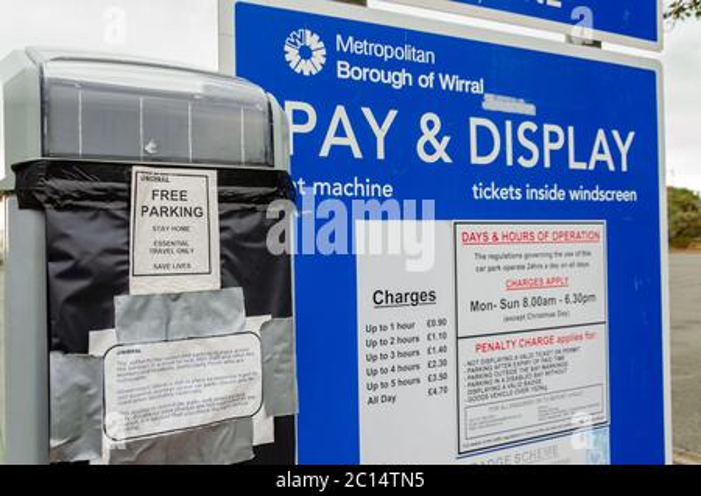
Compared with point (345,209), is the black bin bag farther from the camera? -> No.
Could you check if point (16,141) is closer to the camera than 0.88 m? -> No.
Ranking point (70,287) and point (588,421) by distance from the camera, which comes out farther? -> Point (588,421).
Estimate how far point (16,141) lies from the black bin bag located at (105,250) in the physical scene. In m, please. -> 0.20 m.
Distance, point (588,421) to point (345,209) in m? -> 0.78 m.
